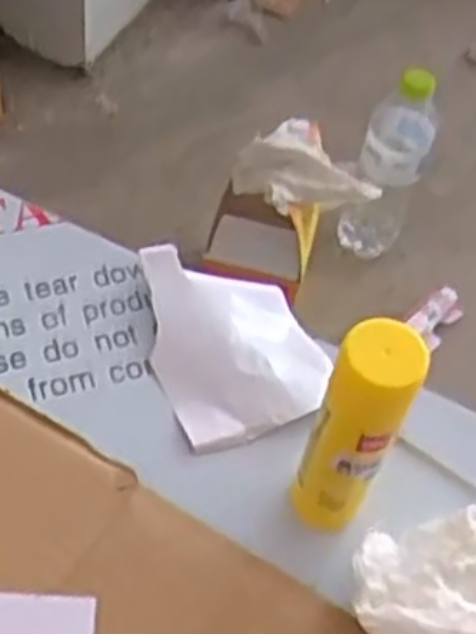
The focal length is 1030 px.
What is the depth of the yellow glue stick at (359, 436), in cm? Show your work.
Endpoints: (405, 323), (305, 522)
Actual span ≈ 8.4 cm
Apparent span = sqrt((405 - 305)^2 + (522 - 323)^2) = 223 px
Distance from the camera = focal length * actual span / apparent span = 1030 * 8.4 / 223 = 38.8 cm
